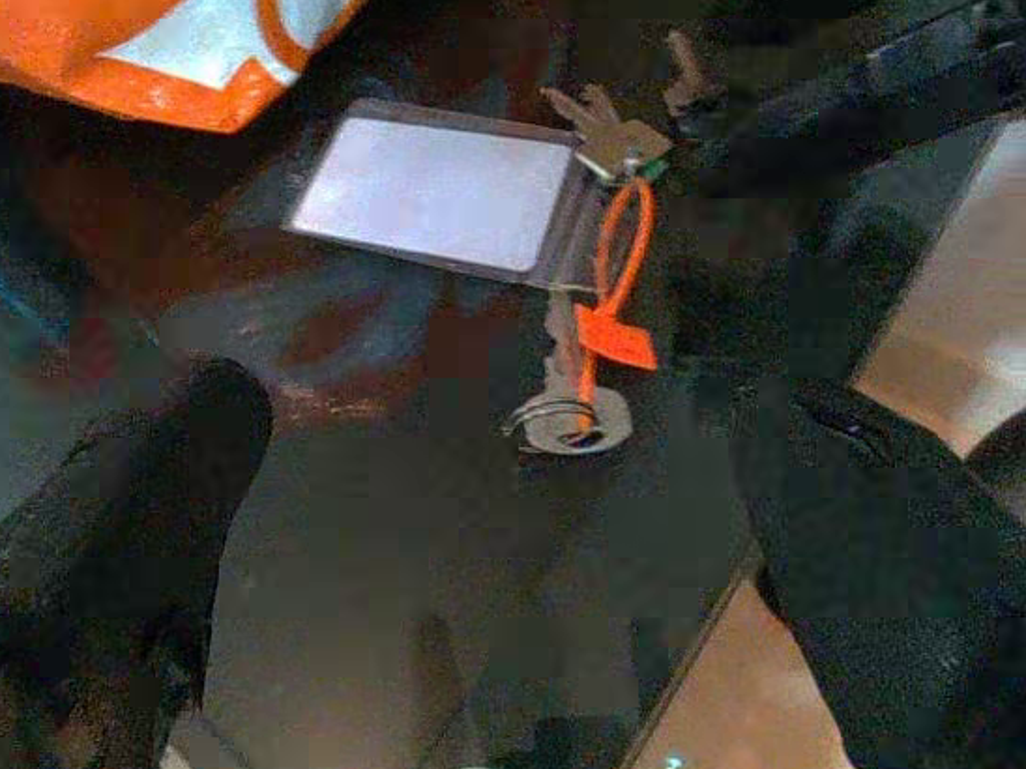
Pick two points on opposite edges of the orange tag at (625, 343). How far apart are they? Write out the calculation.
True size ≈ 2.4 cm
Edge pixels: (578, 325), (656, 356)
Size in pixels = √((656 − 578)² + (356 − 325)²) = 84 px
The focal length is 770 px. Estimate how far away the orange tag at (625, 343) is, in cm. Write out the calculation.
Distance from the camera = focal length × true size ÷ size in pixels = 770 × 2.4 ÷ 84 = 22.0 cm
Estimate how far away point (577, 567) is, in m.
0.194
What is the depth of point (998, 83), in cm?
15.0
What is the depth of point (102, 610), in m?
0.063
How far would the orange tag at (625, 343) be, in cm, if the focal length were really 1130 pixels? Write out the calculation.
Distance from the camera = focal length × true size ÷ size in pixels = 1130 × 2.4 ÷ 84 = 32.3 cm
